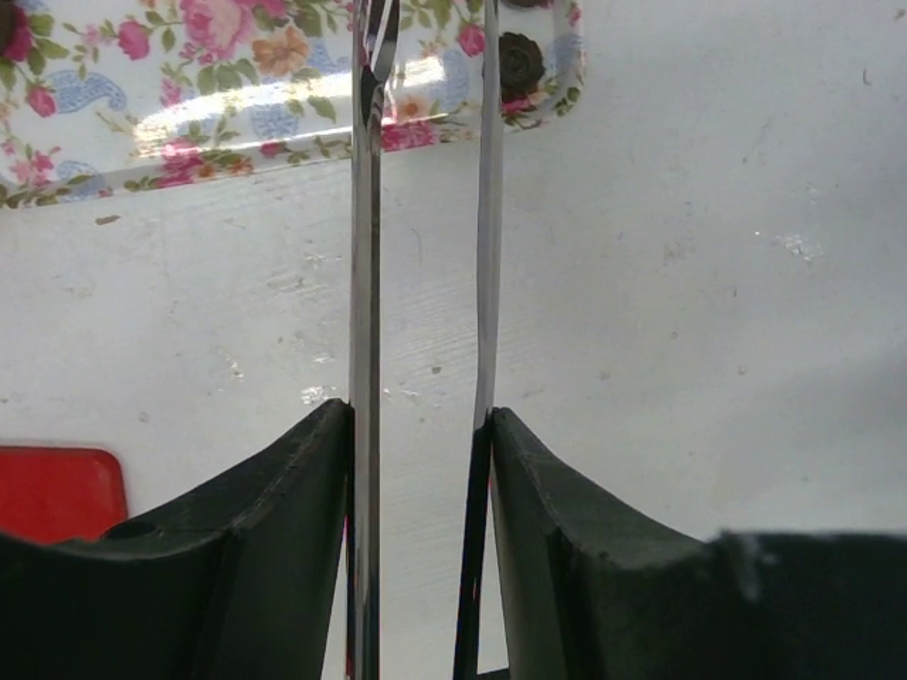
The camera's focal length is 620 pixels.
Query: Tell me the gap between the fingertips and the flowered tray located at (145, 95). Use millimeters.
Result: 234 mm
